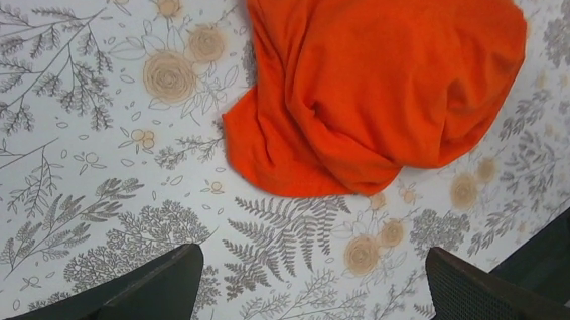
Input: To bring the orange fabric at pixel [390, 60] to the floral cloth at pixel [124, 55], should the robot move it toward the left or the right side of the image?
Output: left
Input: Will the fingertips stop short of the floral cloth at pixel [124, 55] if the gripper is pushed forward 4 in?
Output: Yes
